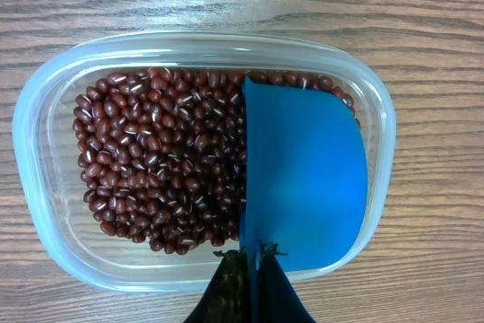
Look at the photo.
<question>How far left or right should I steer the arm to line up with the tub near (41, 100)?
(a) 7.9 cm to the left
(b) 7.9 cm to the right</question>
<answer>(a) 7.9 cm to the left</answer>
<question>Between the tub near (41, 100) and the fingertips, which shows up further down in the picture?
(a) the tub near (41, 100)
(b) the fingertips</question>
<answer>(b) the fingertips</answer>
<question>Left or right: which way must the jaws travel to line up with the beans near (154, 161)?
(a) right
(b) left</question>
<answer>(b) left</answer>
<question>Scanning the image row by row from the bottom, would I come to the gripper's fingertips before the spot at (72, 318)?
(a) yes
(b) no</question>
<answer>(b) no</answer>
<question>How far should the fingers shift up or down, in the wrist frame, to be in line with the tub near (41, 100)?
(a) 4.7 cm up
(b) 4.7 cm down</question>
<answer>(a) 4.7 cm up</answer>
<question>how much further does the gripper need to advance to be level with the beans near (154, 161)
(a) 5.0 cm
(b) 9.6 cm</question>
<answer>(a) 5.0 cm</answer>
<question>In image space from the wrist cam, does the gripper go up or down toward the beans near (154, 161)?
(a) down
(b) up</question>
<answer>(b) up</answer>
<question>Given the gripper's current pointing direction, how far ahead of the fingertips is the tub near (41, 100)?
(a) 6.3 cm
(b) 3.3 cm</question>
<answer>(b) 3.3 cm</answer>
